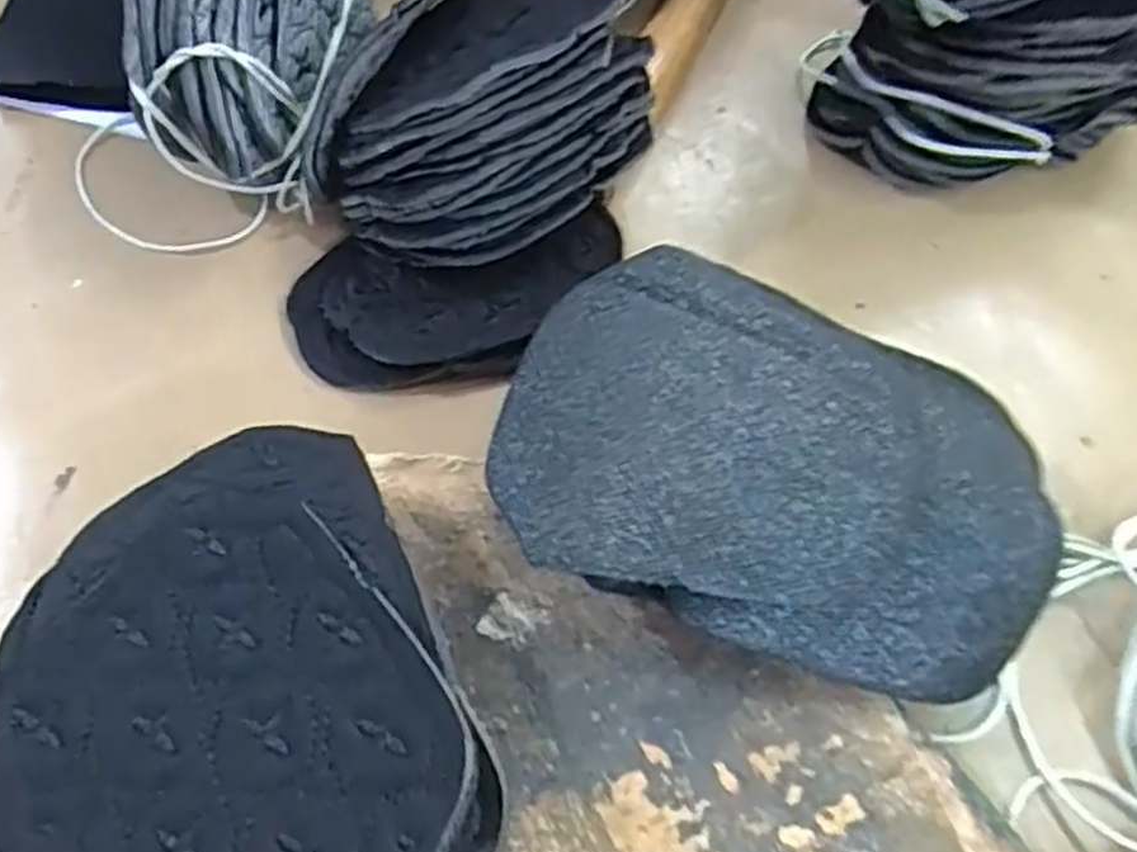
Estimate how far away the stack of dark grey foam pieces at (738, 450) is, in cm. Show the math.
Edges: (517, 370), (1052, 587)
Actual size ≈ 16.0 cm
Apparent size = √((1052 - 517)² + (587 - 370)²) = 577 px
Focal length ≈ 930 px
Distance = focal length × actual size / apparent size = 930 × 16.0 / 577 = 25.8 cm
